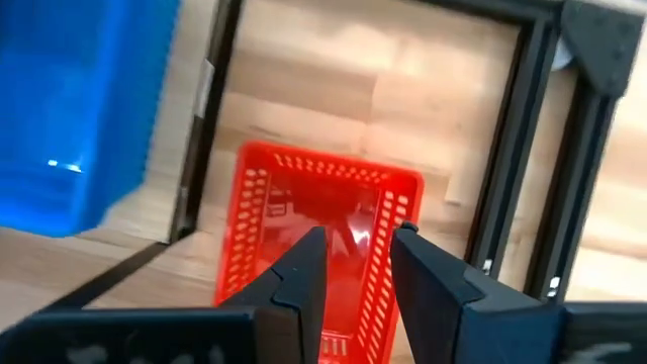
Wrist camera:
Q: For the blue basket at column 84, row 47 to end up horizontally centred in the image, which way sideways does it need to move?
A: right
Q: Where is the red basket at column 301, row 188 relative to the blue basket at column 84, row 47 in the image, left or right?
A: right
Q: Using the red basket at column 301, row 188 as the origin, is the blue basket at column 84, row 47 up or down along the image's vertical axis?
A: up
